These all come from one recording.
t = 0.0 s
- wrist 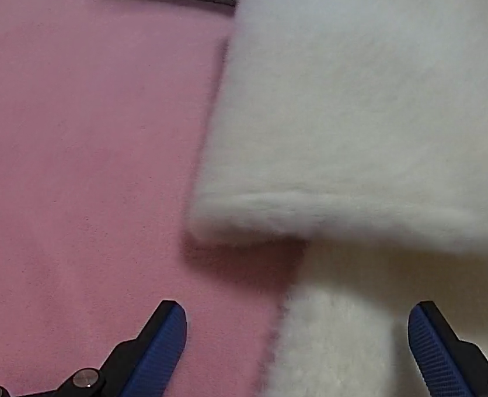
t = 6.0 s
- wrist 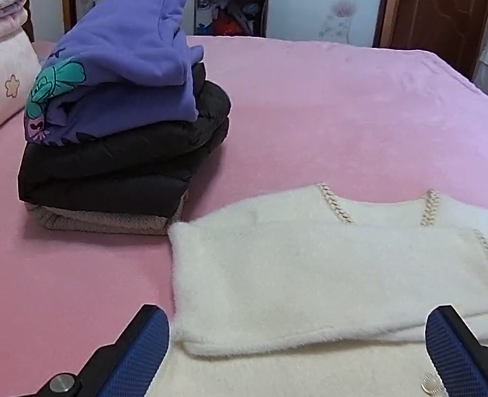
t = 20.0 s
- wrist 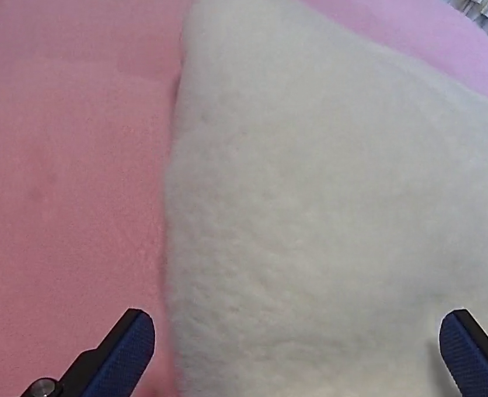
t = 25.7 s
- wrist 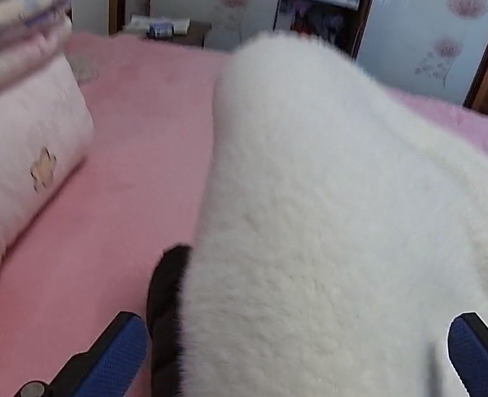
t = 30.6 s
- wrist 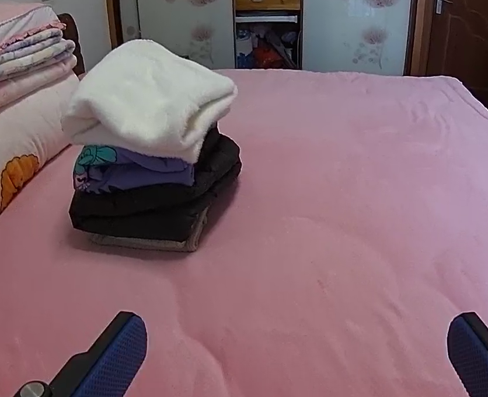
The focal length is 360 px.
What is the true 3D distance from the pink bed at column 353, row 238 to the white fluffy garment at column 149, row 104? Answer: About 43.9 cm, straight-line.
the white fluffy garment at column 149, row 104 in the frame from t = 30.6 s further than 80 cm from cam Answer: no
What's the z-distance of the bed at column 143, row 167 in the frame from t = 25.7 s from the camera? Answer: Looks like 69.4 cm.
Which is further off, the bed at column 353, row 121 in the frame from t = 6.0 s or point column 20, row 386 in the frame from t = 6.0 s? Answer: the bed at column 353, row 121 in the frame from t = 6.0 s
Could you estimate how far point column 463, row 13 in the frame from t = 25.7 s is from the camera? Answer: About 140.5 cm.
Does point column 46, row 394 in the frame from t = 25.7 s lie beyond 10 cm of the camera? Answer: no
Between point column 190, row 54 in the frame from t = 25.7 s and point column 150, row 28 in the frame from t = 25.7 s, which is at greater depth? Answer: My answer is point column 150, row 28 in the frame from t = 25.7 s.
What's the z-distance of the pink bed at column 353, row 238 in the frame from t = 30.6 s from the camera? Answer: The camera is 64.0 cm from the pink bed at column 353, row 238 in the frame from t = 30.6 s.
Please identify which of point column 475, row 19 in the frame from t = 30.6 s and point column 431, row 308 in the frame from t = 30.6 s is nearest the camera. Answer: That's point column 431, row 308 in the frame from t = 30.6 s.
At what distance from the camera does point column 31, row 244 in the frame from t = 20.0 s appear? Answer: 16.8 cm or so.
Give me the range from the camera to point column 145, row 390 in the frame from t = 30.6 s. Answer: About 42.7 cm from the camera.
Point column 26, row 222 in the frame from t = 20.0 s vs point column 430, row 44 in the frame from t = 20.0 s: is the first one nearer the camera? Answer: yes
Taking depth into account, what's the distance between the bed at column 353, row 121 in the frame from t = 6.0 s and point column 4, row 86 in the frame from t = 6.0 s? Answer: The distance is about 85.5 cm.
